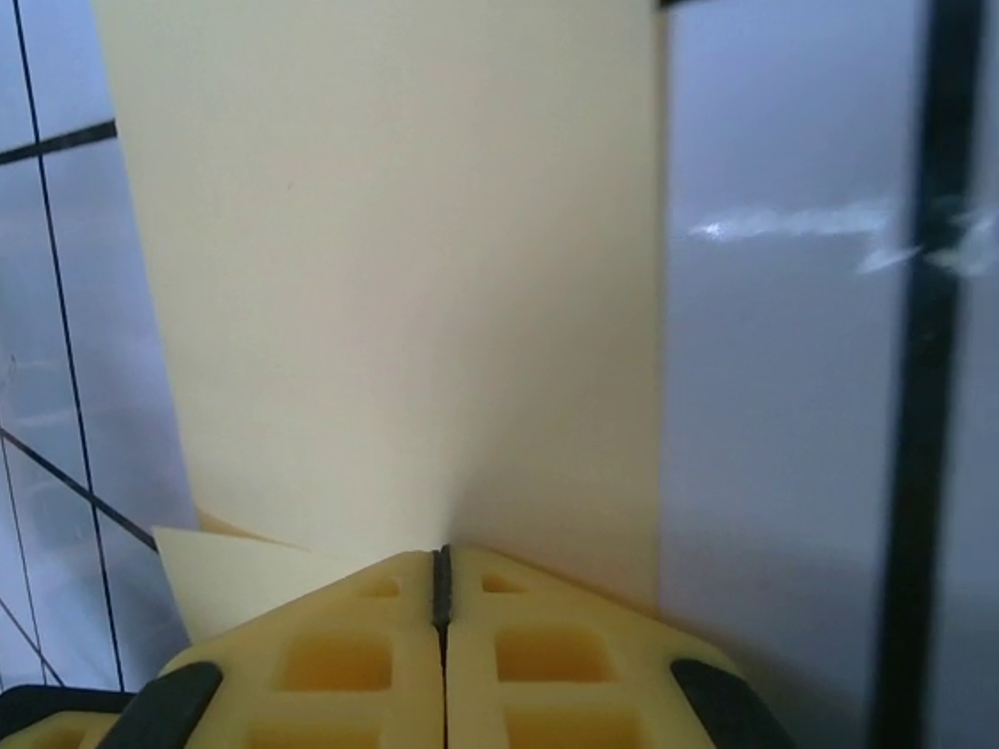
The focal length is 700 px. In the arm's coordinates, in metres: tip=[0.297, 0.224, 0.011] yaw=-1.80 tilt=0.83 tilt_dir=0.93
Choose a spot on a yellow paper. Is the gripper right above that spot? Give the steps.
Yellow paper: pixel (384, 98)
Where the gripper would land: (461, 579)
Error right in the picture: about -0.009 m
Error up in the picture: about 0.065 m
Picture right, in the arm's axes = (cos(yaw), sin(yaw)) = (cos(-1.80), sin(-1.80)) = (-0.227, -0.974)
Picture up, in the arm's axes = (-sin(yaw), cos(yaw)) = (0.974, -0.227)
Move = error right * picture right + error up * picture up = -0.009 * (-0.227, -0.974) + 0.065 * (0.974, -0.227) = (0.065, -0.006) m
Target = tip + move = (0.297, 0.224) + (0.065, -0.006) = (0.362, 0.218) m
Length of the move = sqrt(0.065^2 + (-0.006)^2) = 0.065 m
Lined up (within 0.02 m)? 0.065 >= 0.02, so no
